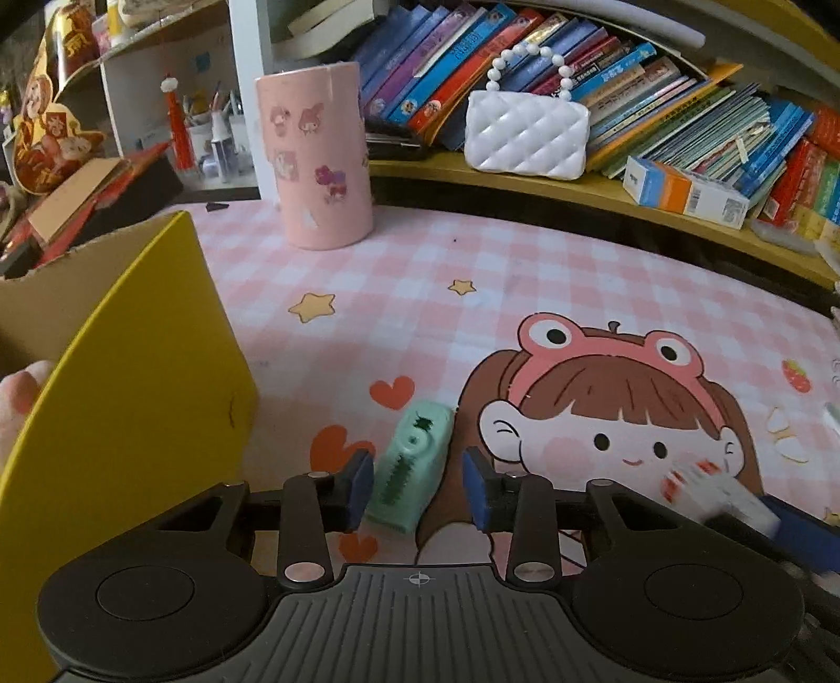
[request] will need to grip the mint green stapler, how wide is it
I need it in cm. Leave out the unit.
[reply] 3.1
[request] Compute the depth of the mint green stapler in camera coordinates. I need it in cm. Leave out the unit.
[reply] 17.4
